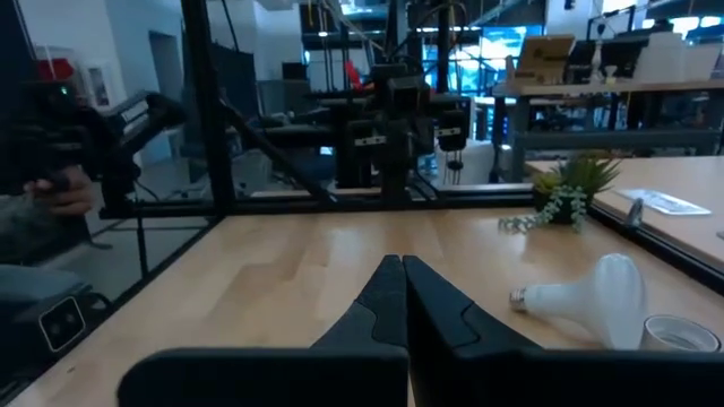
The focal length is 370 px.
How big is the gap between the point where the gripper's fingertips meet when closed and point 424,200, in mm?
667

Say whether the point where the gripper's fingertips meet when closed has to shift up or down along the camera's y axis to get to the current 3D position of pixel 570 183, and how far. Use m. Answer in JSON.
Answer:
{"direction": "up", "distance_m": 0.056}

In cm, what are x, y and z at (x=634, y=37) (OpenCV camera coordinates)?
(163.6, -102.7, 223.6)

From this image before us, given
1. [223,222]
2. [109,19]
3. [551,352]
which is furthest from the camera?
[109,19]

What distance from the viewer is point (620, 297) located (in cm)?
32.3

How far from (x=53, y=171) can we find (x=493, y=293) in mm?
622

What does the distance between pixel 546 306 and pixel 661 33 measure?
261.2 cm

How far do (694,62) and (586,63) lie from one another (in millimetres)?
554

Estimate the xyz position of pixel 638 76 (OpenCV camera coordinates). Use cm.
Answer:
(167.0, -79.4, 224.5)

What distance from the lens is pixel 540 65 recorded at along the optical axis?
227.5 centimetres

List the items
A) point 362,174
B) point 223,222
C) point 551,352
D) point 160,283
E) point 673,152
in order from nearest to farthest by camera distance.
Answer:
point 551,352
point 160,283
point 223,222
point 362,174
point 673,152

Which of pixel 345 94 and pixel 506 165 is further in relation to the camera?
pixel 506 165

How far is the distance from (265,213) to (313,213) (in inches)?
4.11

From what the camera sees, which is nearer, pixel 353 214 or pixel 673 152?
pixel 353 214

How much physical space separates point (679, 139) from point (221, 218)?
274.6 centimetres

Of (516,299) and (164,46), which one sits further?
(164,46)

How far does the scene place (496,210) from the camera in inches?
29.20

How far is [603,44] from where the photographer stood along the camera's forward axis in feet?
7.435

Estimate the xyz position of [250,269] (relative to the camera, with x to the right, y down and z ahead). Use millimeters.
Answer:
(-171, 94, 541)

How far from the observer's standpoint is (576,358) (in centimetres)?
3.5

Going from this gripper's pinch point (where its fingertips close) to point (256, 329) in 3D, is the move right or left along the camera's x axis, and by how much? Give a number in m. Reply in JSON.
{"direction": "left", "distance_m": 0.132}

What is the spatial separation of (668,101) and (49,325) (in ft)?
10.245

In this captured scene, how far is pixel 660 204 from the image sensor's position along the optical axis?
73.8cm

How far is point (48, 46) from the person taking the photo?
3350 millimetres

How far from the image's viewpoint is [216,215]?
77.6 cm

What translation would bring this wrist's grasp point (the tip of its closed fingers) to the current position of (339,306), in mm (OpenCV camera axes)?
(-42, 102, 330)

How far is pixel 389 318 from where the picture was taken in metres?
0.069
